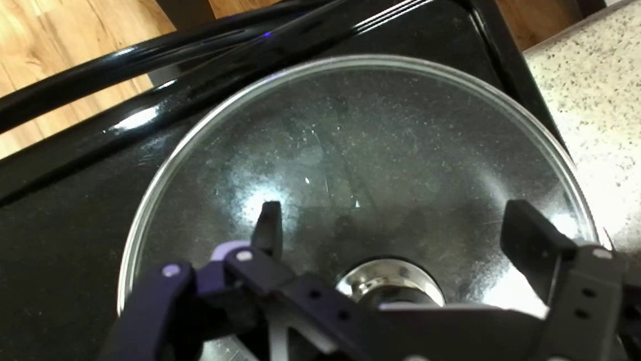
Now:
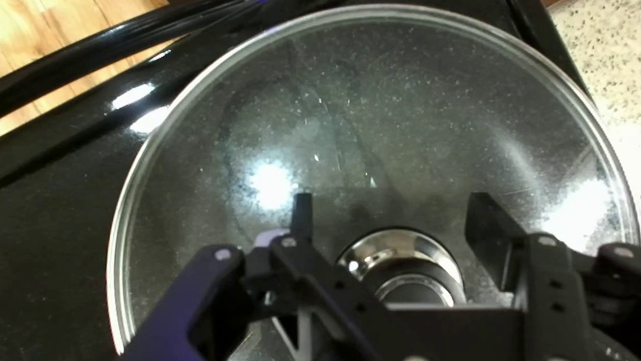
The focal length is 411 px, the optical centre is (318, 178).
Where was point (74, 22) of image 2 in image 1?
[70, 27]
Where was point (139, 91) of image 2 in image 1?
[142, 117]
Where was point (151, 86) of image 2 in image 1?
[155, 113]
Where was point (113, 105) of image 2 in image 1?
[117, 130]
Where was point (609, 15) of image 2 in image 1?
[583, 60]
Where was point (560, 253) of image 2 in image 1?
on the gripper
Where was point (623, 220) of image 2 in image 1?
hidden
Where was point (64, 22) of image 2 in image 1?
[60, 26]
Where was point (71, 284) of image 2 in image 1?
[68, 299]
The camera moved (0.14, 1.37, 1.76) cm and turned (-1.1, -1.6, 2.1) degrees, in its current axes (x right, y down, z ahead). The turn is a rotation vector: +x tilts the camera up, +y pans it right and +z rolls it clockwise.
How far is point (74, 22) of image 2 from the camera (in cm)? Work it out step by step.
Same point in image 1: (70, 27)
Lens distortion: small
With the camera's turn undone = (70, 27) rotated by (1.1, 1.6, -2.1) degrees = (78, 29)
Parallax in y = 29 - 22 = 7 px, too small to triangulate
Depth by eye ≈ 115.8 cm
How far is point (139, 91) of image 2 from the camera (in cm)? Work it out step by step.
Same point in image 1: (142, 117)
Lens distortion: small
With the camera's turn undone = (142, 117) rotated by (1.1, 1.6, -2.1) degrees = (153, 116)
Parallax in y = 116 - 91 = 25 px
Pixels from centre = 116 - 178 = -62 px
Depth = (focal length * move down - pixels from centre * move ahead) / parallax = (411 * 1.37 - (-62) * 1.76) / 25 = (563.07 - (-109.12)) / 25 = 672.19 / 25 = 26.9 cm
